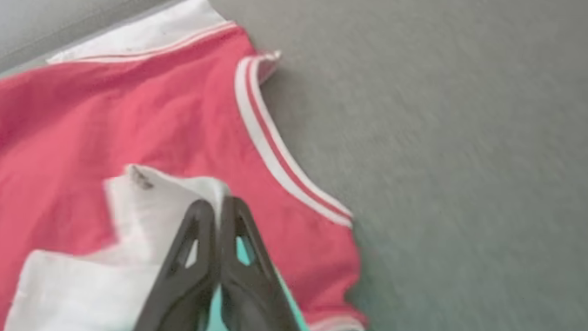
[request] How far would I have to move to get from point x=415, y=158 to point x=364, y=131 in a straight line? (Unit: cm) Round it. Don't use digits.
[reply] Three centimetres
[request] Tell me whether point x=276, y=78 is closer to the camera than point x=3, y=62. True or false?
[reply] True
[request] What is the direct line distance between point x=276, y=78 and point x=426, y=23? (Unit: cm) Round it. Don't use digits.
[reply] Ten centimetres
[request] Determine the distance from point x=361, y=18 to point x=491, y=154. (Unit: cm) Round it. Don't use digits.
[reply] Fourteen centimetres
